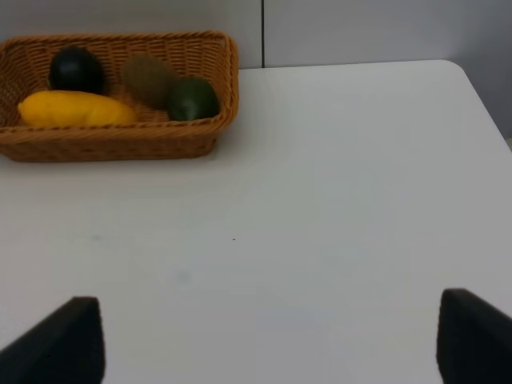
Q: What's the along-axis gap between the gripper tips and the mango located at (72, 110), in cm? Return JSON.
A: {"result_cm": 38.5}
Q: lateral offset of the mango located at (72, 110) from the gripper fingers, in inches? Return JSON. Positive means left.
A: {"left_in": 7.4}
